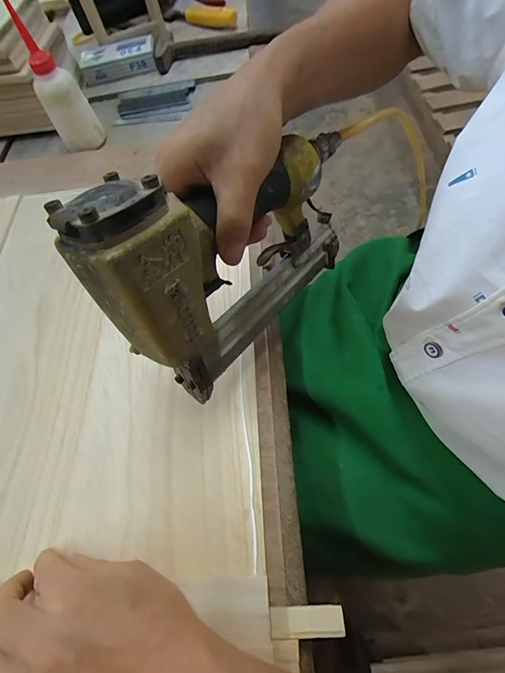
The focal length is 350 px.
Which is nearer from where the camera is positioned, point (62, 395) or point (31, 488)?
point (31, 488)

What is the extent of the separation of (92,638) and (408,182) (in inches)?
61.83

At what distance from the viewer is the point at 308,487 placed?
326mm

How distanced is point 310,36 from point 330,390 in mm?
271

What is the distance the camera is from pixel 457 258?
0.667 feet

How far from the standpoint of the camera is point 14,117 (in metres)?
0.55

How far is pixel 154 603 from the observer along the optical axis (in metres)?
0.20

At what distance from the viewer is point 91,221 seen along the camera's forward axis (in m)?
0.15

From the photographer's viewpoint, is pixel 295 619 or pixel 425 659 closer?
pixel 295 619

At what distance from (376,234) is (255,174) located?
3.982 ft

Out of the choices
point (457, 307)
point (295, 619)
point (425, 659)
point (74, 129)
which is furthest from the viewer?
point (74, 129)

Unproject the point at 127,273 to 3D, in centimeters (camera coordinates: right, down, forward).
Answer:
(-5.9, -3.0, 16.6)

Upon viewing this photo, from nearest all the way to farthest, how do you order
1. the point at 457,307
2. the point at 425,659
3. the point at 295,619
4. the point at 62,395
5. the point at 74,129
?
the point at 457,307 < the point at 295,619 < the point at 62,395 < the point at 425,659 < the point at 74,129

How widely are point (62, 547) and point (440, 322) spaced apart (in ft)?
1.02

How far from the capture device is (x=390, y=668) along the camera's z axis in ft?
1.27

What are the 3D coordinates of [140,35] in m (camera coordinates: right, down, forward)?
(-0.195, -0.524, 0.609)

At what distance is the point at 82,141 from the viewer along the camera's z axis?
53.1 centimetres

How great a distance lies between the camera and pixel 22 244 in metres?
0.42

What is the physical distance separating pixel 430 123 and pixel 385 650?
1.72 meters

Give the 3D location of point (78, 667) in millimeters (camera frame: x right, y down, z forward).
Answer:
(-88, 168, 178)

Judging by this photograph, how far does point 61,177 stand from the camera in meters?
0.50

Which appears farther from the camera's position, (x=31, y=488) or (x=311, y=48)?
(x=31, y=488)

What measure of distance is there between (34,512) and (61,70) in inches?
21.37
